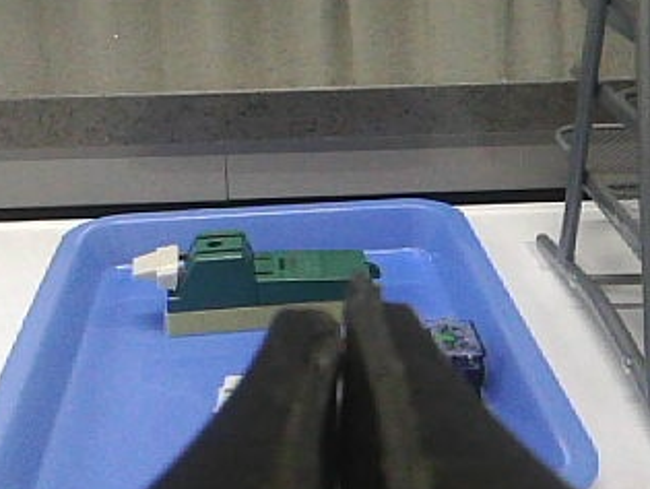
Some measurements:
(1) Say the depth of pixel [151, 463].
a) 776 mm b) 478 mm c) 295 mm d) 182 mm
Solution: b)
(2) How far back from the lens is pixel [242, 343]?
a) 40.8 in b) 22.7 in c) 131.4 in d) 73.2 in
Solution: b)
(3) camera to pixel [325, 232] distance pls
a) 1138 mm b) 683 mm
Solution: b)
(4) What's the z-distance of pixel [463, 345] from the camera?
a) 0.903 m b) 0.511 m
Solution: b)
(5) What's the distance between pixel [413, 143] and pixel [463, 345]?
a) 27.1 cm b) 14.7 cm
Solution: a)
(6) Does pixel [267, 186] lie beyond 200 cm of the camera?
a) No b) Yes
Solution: a)
